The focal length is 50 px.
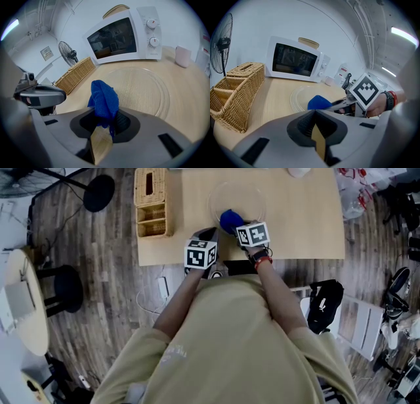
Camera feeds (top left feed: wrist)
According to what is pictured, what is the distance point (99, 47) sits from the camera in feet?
0.92

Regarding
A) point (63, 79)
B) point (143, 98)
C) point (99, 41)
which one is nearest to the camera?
point (143, 98)

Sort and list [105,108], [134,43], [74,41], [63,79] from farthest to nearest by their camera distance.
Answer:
[74,41] > [63,79] > [134,43] > [105,108]

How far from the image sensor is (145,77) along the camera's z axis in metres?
0.14

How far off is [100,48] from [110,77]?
0.691ft

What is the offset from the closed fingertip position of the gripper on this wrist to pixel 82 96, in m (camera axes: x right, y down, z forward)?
(-0.091, 0.004, 0.092)

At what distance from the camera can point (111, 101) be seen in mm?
82

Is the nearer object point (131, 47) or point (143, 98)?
point (143, 98)

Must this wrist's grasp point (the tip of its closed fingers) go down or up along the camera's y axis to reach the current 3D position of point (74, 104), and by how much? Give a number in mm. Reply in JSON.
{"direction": "down", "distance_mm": 37}

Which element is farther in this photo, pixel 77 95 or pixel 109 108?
pixel 77 95

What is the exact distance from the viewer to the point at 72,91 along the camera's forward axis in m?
0.27

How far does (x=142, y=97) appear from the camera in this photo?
106 millimetres

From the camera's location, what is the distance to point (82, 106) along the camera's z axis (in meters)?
0.16

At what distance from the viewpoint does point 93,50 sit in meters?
0.32

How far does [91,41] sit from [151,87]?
39.0cm

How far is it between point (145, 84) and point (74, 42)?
63.49 inches

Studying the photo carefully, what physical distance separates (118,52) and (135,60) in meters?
0.11

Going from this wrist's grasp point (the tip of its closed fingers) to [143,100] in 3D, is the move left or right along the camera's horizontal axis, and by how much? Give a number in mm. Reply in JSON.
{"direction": "right", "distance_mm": 98}

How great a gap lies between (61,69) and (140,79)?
2.77 meters

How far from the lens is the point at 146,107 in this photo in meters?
0.09

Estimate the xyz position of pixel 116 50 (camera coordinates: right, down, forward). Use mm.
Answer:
(61, -181, 247)

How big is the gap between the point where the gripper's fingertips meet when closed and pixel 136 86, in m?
0.11

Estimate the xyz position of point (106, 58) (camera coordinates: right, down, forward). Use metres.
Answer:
(0.007, -0.161, 0.318)

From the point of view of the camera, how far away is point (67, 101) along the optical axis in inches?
8.42

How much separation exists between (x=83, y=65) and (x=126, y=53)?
0.924 ft

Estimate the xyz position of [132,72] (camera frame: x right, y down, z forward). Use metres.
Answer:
(0.107, -0.041, 0.188)

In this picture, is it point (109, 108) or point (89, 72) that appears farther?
point (89, 72)
